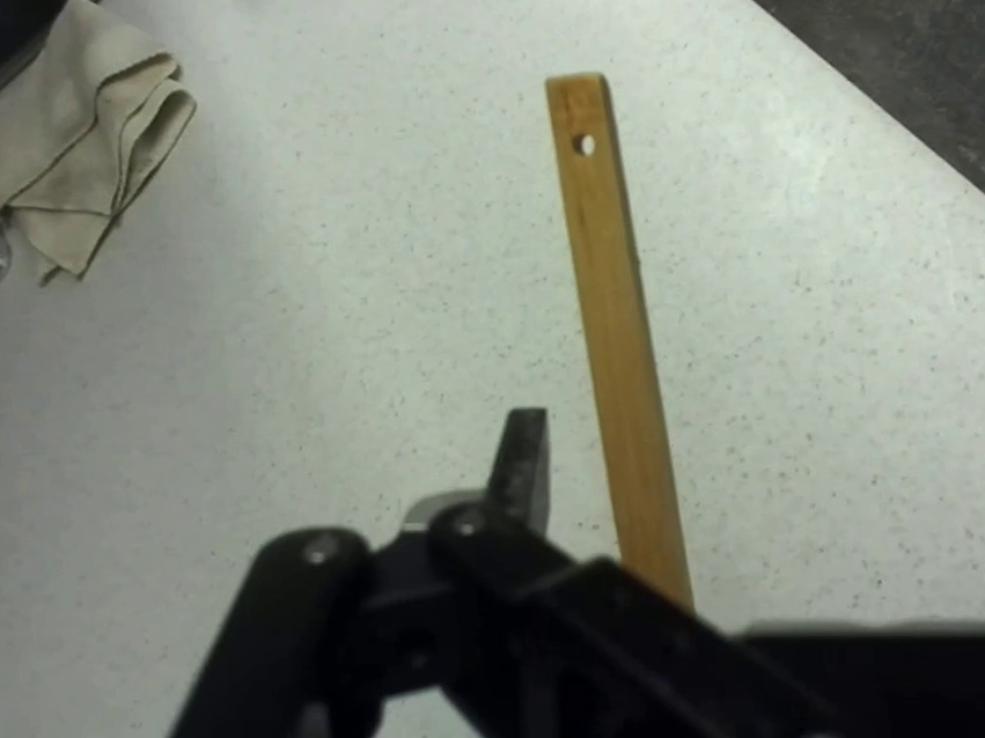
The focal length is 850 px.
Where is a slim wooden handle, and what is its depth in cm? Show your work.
Position in the image: (597, 209)
Edges: (587, 348), (649, 338)
Size in the image = √((649 - 587)² + (348 - 338)²) = 63 px
Physical size ≈ 1.3 cm
Depth = focal length · physical size / size in the image = 850 · 1.3 / 63 = 17.5 cm
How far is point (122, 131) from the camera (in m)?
0.515
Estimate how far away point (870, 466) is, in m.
0.293
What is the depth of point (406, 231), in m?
0.421
